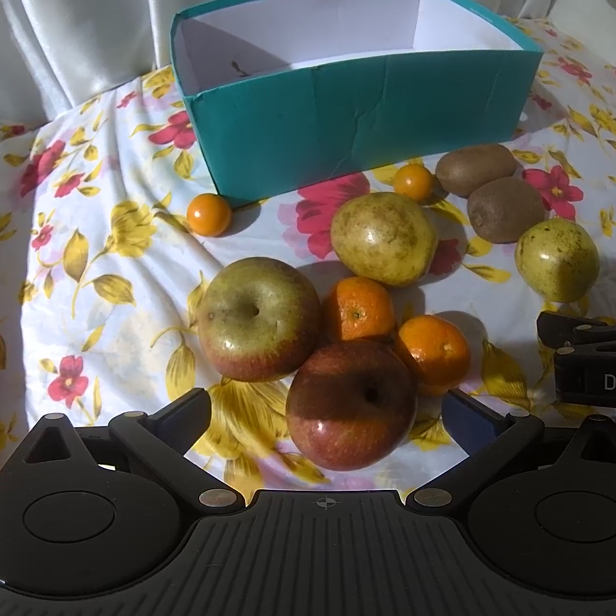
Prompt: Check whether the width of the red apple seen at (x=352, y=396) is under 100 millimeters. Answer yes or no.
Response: Yes.

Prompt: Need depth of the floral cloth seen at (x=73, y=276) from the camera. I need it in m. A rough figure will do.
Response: 0.25 meters.

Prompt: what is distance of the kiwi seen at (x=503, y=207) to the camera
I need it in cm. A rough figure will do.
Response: 22 centimeters.

